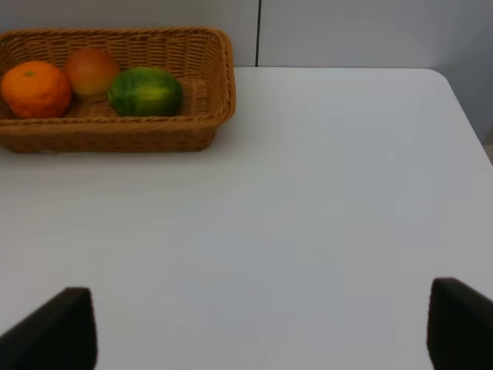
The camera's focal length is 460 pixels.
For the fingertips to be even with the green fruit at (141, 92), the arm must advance 0.423 metres.
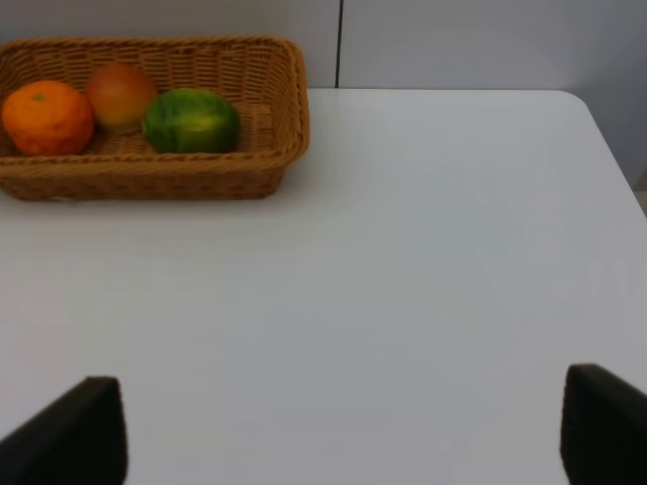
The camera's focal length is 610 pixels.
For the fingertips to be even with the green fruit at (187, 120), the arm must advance 0.424 metres.
